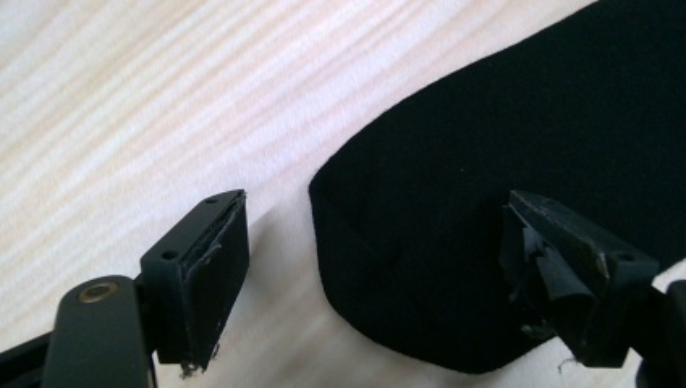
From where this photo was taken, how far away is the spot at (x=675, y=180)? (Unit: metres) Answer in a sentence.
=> I'd say 0.107 meters.
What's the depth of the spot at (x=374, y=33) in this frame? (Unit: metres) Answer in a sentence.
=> Its depth is about 0.124 meters.
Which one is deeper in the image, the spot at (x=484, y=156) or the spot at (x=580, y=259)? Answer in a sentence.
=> The spot at (x=484, y=156) is the farther one.
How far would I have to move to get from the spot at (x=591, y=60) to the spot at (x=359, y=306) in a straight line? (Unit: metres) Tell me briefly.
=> Straight line: 0.112 meters.
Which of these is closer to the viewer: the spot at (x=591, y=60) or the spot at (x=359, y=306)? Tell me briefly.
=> The spot at (x=359, y=306).
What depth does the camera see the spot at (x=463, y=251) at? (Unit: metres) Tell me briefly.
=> Approximately 0.091 meters.
